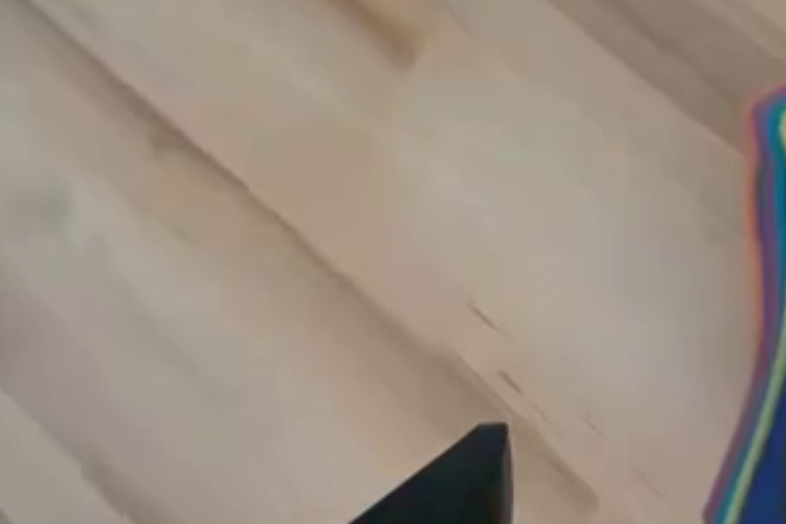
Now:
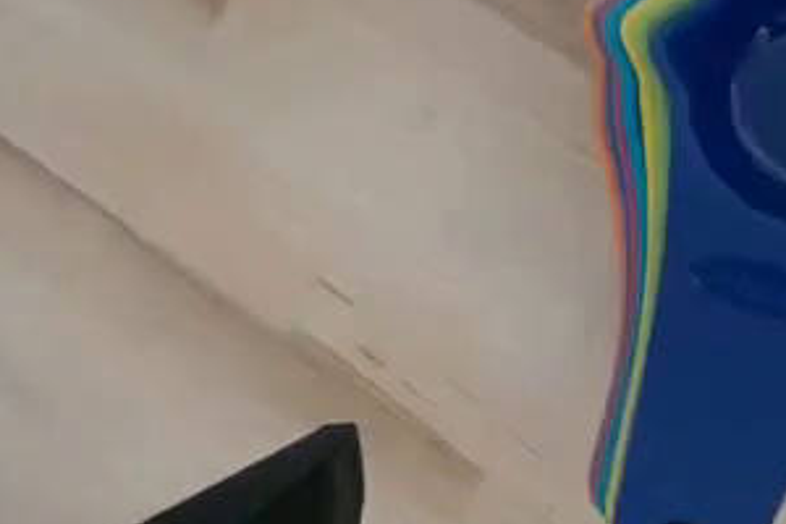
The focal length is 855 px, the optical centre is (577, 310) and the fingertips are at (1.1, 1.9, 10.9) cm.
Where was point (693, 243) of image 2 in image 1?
out of view
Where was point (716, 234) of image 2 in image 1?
out of view
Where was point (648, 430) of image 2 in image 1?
[766, 476]
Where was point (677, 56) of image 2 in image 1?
out of view
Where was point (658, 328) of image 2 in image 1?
out of view
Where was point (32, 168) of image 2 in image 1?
[233, 187]
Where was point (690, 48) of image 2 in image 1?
out of view
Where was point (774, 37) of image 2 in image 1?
out of view
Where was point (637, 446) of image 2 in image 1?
[755, 489]
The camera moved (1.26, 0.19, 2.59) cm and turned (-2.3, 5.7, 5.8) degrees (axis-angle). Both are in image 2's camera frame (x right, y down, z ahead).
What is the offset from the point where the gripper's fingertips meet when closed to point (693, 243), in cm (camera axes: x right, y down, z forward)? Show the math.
Same point in image 1: out of view, so can't triangulate
Estimated depth ≈ 15.4 cm
Right of the camera = (x - centre x) × depth / focal length = (693 - 577) × 15.4 / 855 = 2.1 cm
Down from the camera = (y - centre y) × depth / focal length = (243 - 310) × 15.4 / 855 = -1.2 cm
From the fingertips = (right, down, depth) - fingertips = (2.1, -1.2, 15.4) - (1.1, 1.9, 10.9) = (1.0, -3.1, 4.5) cm
Would the fingertips close on that exact spot? no
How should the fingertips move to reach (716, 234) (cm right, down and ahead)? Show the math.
Same point in image 1: out of view, so can't triangulate
Estimated depth ≈ 15.4 cm
Right of the camera = (x - centre x) × depth / focal length = (716 - 577) × 15.4 / 855 = 2.5 cm
Down from the camera = (y - centre y) × depth / focal length = (234 - 310) × 15.4 / 855 = -1.4 cm
From the fingertips = (right, down, depth) - fingertips = (2.5, -1.4, 15.4) - (1.1, 1.9, 10.9) = (1.4, -3.3, 4.5) cm
Would the fingertips close on that exact spot? no
